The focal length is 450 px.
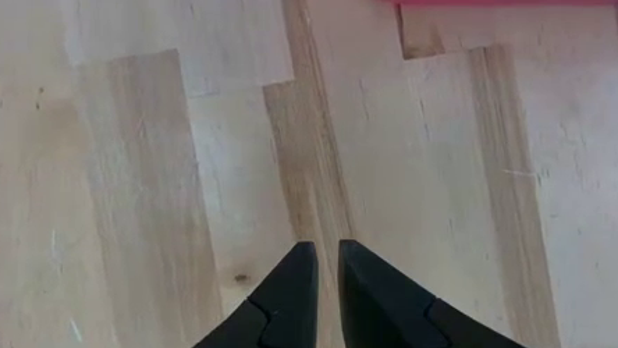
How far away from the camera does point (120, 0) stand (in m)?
0.18

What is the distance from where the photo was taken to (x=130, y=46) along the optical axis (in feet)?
0.58

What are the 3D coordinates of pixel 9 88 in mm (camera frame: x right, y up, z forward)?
(-119, 34, 175)

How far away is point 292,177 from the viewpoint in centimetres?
18.0

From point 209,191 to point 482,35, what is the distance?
0.409 feet

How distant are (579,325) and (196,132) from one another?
17.2 centimetres

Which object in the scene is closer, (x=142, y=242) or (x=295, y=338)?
(x=295, y=338)

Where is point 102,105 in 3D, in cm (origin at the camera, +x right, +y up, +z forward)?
(-8.2, 2.7, 17.7)

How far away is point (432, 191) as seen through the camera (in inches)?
7.17

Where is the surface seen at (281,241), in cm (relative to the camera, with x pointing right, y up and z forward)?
(-1.1, -2.7, 17.9)

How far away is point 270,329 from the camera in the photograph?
0.210 feet

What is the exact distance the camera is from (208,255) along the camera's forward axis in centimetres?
17.7

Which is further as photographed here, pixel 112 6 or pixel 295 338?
pixel 112 6

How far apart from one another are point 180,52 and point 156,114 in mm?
26

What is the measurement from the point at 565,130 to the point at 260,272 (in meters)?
0.13

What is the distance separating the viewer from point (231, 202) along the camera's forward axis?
178 millimetres

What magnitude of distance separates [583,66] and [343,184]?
10.8 centimetres

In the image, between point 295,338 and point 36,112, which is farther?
point 36,112

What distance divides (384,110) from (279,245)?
2.67 inches

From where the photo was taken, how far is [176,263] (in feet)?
0.58

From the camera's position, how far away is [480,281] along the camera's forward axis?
0.18 meters
